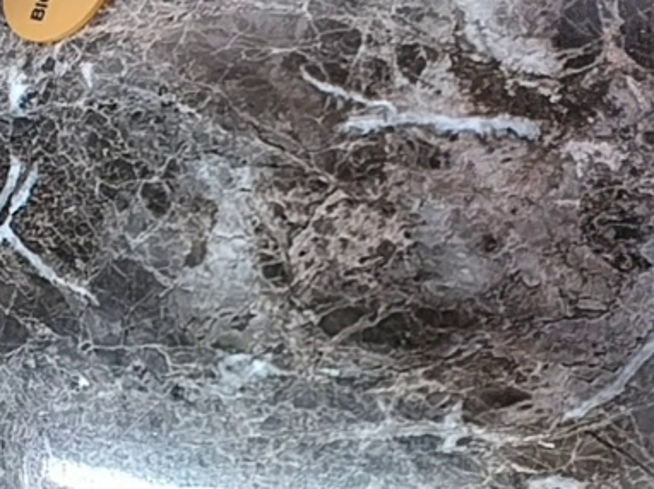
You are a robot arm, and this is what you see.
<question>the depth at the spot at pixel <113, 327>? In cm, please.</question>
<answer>Maybe 16.5 centimetres.</answer>
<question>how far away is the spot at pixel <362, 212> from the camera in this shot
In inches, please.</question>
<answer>Approximately 5.7 inches.</answer>
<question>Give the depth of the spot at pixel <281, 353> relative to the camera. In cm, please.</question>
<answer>15.1 centimetres from the camera.</answer>
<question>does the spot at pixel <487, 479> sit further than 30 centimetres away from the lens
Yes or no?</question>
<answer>No</answer>
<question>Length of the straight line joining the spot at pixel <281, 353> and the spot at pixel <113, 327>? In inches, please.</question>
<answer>2.1 inches or so.</answer>
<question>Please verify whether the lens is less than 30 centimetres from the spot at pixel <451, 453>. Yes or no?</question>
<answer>Yes</answer>
